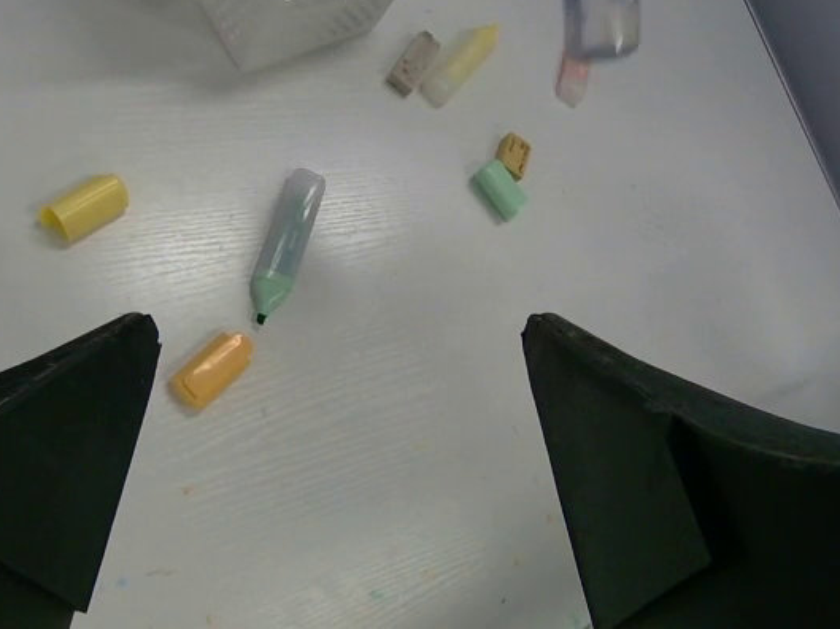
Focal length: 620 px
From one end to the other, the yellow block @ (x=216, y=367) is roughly 4.7 cm.
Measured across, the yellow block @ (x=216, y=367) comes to 2.4 cm.
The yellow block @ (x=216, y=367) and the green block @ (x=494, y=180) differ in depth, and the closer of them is the yellow block.
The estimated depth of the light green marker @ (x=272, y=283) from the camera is 36.3 cm.
